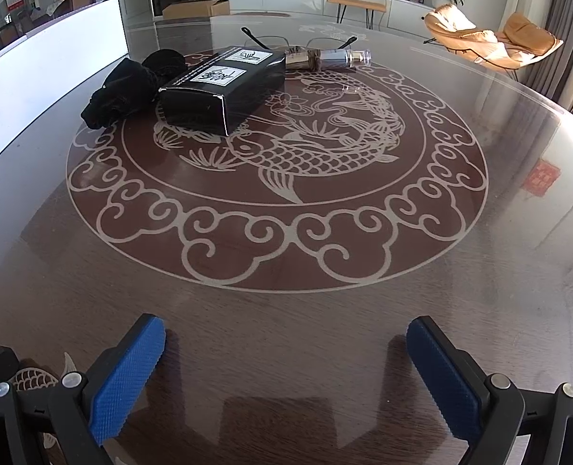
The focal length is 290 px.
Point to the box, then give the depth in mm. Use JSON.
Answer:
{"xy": [224, 84], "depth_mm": 175}

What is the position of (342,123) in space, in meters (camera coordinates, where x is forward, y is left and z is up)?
(0.207, -0.042, 0.082)

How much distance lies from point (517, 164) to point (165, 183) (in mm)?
285

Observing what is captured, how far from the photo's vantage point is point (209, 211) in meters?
0.152

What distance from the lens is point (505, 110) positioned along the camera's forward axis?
27.0cm

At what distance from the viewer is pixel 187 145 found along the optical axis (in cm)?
18.7

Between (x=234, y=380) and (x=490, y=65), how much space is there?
195.8cm

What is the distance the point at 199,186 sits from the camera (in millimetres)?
163

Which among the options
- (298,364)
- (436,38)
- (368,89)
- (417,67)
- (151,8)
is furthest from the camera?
(151,8)

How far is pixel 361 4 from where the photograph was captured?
1.826 metres

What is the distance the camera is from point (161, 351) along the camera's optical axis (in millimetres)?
102

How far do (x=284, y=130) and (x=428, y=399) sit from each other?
0.601 feet

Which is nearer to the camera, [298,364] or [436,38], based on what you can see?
[298,364]

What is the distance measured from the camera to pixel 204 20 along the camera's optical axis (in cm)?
45.3

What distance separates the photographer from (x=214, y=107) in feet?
0.578

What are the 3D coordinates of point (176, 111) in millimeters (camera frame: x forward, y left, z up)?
(190, 79, 88)

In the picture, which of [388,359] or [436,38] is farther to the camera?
[436,38]

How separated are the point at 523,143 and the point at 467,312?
0.771 feet

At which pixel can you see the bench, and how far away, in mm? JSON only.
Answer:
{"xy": [278, 277], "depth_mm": 130}
